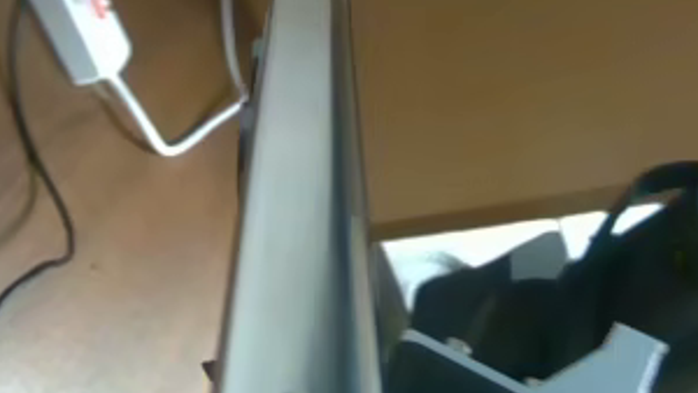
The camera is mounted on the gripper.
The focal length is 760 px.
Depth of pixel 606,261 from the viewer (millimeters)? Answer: The depth is 247 mm.
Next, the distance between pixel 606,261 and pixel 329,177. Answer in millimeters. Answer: It's about 176 mm.
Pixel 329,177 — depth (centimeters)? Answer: 9.4 cm or so.
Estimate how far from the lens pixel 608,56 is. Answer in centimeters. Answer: About 86.0 cm.
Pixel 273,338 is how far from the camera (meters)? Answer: Looks like 0.080 m.
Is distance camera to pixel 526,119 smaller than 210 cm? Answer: yes
